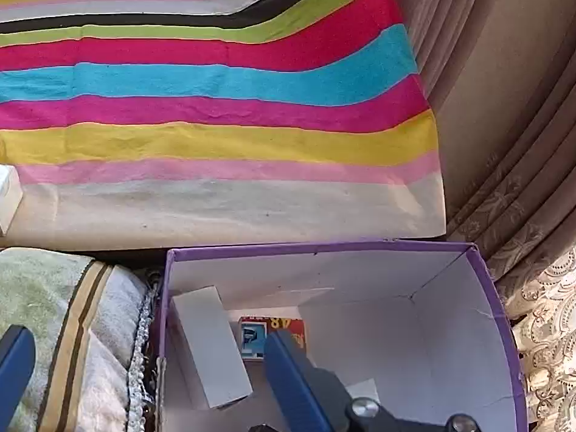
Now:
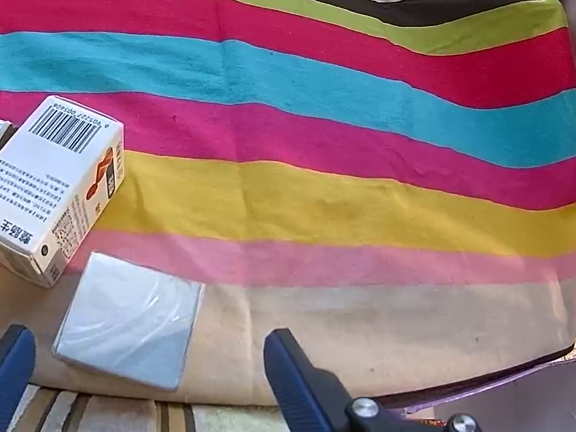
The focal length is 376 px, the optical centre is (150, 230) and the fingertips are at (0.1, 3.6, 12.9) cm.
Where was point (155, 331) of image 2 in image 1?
out of view
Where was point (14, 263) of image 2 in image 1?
out of view
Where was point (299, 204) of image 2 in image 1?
[99, 142]
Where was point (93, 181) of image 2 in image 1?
out of view
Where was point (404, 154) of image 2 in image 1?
[199, 107]
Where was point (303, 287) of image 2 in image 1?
[94, 183]
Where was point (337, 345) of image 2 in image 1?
[116, 213]
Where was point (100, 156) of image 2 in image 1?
out of view
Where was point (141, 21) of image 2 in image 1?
[27, 61]
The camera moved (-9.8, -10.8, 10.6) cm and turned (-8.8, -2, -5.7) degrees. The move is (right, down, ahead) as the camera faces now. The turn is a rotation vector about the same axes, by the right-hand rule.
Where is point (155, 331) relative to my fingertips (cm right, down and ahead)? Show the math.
In image 1: out of view, so can't triangulate
Depth by eye: about 12.2 cm
Right of the camera = (x - centre x) * depth / focal length = (155 - 150) * 12.2 / 376 = 0.2 cm
Down from the camera = (y - centre y) * depth / focal length = (331 - 230) * 12.2 / 376 = 3.3 cm
Offset = (right, down, depth) - fingertips = (0.2, 3.3, 12.2) - (0.1, 3.6, 12.9) = (0.1, -0.3, -0.7) cm
Would the fingertips close on that exact spot? yes
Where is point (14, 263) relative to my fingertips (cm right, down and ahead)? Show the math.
In image 1: out of view, so can't triangulate
Depth by eye: about 14.1 cm
Right of the camera: about -5.4 cm
Down from the camera: about 1.3 cm
Offset = (right, down, depth) - fingertips = (-5.4, 1.3, 14.1) - (0.1, 3.6, 12.9) = (-5.5, -2.3, 1.2) cm
Would the fingertips close on that exact spot? no
